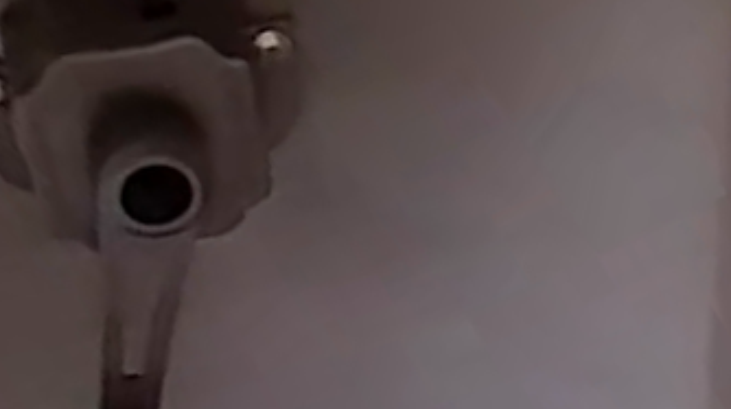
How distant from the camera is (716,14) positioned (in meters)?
0.588

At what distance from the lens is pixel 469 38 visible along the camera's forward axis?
58.4 centimetres

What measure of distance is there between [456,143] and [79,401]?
19.2cm

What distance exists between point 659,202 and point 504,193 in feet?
0.242

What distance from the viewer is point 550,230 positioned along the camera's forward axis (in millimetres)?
680

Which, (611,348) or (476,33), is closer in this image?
(476,33)

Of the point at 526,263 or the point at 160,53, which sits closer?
the point at 160,53

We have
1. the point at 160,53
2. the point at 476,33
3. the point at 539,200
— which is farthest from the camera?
the point at 539,200

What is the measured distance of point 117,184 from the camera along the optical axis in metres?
0.475

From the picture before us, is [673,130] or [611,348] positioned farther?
[611,348]

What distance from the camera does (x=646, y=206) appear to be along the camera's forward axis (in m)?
0.675

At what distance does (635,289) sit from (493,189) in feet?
0.322

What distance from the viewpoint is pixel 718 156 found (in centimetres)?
65.2

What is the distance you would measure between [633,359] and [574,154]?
129 millimetres

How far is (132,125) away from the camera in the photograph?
507mm

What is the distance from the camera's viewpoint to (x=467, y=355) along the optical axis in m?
0.715

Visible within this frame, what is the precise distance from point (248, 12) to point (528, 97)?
0.434ft

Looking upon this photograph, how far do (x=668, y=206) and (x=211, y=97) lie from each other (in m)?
0.263

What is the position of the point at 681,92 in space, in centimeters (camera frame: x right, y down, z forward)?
(13.2, -4.7, 62.3)

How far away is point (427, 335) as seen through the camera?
0.705m

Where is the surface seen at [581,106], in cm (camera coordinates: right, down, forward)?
(9.1, -4.2, 63.1)

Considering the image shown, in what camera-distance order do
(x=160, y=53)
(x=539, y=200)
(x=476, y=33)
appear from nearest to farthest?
(x=160, y=53)
(x=476, y=33)
(x=539, y=200)

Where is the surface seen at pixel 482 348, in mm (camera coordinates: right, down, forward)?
(56, 69, 714)
